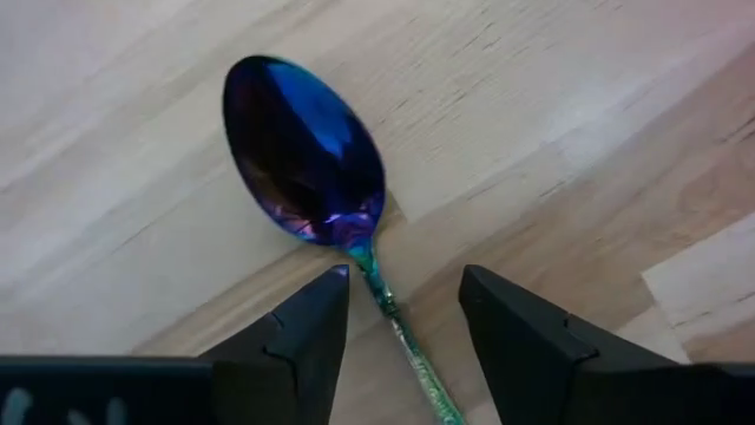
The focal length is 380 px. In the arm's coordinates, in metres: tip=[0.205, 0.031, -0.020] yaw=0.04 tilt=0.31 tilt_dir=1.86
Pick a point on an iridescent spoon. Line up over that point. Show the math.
Iridescent spoon: pixel (309, 154)
Going straight down, the gripper lands at: (415, 283)
Error right in the image ≈ -0.027 m
Error up in the image ≈ 0.035 m
Image right, in the arm's axes = (cos(yaw), sin(yaw)) = (cos(0.04), sin(0.04)) = (0.999, 0.040)
Image up, in the arm's axes = (-sin(yaw), cos(yaw)) = (-0.040, 0.999)
Move = error right × image right + error up × image up = -0.027 × (0.999, 0.040) + 0.035 × (-0.040, 0.999) = (-0.028, 0.034) m
Target = tip + move = (0.205, 0.031) + (-0.028, 0.034) = (0.177, 0.065) m
Distance to move = √((-0.028)² + 0.034²) = 0.044 m
Lined up to begin with (within 0.02 m)? 0.044 ≥ 0.02, so no
